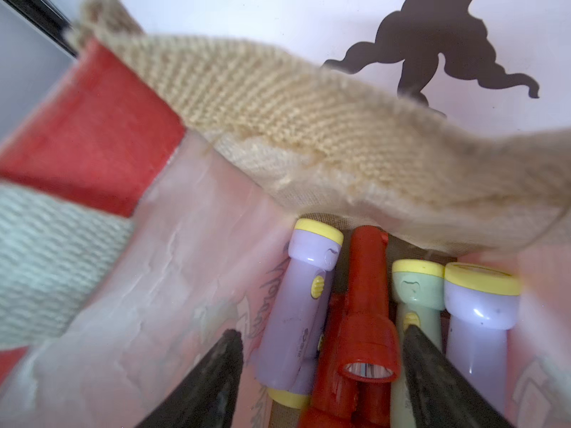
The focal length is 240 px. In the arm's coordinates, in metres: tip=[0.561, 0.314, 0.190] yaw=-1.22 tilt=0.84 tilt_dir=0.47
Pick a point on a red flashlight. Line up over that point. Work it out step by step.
Red flashlight: pixel (370, 344)
Spot straight below the gripper: (337, 325)
Offset right in the image ≈ 0.021 m
Offset up in the image ≈ -0.009 m
Image right, in the arm's axes = (cos(yaw), sin(yaw)) = (cos(-1.22), sin(-1.22)) = (0.344, -0.939)
Image up, in the arm's axes = (-sin(yaw), cos(yaw)) = (0.939, 0.344)
Move = offset right × image right + offset up × image up = 0.021 × (0.344, -0.939) + (-0.009) × (0.939, 0.344) = (-0.001, -0.023) m
Target = tip + move = (0.561, 0.314) + (-0.001, -0.023) = (0.560, 0.291) m
Length of the move = √((-0.001)² + (-0.023)²) = 0.023 m
Lined up to begin with (within 0.02 m)? 0.023 ≥ 0.02, so no
